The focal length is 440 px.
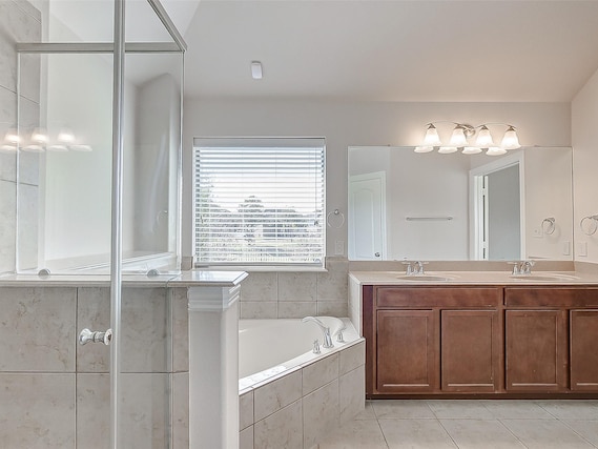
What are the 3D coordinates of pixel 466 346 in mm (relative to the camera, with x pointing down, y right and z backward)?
(830, 1138, -2994)

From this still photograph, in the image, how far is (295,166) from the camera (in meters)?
3.64

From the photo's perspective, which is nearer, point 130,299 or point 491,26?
point 130,299

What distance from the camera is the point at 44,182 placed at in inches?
58.9

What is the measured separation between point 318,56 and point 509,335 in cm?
236

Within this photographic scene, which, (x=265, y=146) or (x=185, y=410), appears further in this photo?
(x=265, y=146)

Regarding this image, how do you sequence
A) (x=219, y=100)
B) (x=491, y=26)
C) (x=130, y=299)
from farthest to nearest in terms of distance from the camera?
(x=219, y=100) > (x=491, y=26) > (x=130, y=299)

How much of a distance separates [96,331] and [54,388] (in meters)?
0.21

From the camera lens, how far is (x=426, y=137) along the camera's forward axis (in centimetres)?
356

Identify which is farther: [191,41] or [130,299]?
[191,41]

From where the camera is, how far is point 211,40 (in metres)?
3.08

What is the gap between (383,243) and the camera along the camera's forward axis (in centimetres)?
360

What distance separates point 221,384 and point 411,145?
2.68m

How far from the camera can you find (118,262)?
1481 mm

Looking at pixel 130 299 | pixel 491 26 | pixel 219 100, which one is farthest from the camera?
pixel 219 100

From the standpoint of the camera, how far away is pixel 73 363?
55.1 inches

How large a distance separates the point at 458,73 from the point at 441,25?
470 mm

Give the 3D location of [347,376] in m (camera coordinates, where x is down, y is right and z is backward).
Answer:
(0.94, 0.30, -2.73)

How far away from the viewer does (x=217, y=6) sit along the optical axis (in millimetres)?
2862

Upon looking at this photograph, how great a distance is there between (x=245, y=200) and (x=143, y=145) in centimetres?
181

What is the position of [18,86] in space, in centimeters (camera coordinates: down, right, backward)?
(-43, -88, -138)

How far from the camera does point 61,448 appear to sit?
1.40 meters

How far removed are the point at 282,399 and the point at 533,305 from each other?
190cm
